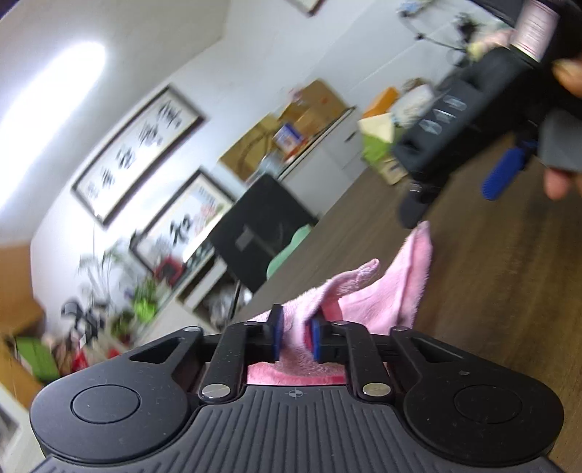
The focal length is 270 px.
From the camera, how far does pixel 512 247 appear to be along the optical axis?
169mm

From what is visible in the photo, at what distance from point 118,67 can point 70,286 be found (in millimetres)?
1712

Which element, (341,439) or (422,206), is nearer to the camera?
(341,439)

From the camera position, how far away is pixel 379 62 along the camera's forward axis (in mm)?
1165

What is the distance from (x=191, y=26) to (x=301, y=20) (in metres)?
0.865

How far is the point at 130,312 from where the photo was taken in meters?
1.551

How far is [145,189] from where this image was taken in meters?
1.803

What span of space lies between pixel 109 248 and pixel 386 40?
89.67 inches

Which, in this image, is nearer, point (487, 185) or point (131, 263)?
point (487, 185)

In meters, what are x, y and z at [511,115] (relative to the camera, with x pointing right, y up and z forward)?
(0.104, 0.064, 0.089)

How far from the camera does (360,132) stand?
5.315ft

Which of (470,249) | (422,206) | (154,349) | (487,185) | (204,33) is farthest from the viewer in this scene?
(204,33)

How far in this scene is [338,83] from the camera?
153.0cm

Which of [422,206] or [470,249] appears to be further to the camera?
[470,249]

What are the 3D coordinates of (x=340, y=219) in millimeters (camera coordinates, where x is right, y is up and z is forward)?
(82, 52, 505)

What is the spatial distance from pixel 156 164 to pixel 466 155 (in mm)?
2138

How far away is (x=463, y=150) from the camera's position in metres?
0.102

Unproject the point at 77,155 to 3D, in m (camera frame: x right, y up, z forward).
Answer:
(-1.680, 0.700, 1.478)

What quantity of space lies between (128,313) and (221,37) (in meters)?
2.340

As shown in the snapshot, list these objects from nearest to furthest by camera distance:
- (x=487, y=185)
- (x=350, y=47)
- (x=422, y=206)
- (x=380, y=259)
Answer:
(x=422, y=206) → (x=487, y=185) → (x=380, y=259) → (x=350, y=47)

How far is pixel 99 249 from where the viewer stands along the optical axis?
5.614ft

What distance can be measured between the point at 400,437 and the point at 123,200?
2.211 meters

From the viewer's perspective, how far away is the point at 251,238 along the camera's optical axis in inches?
45.21
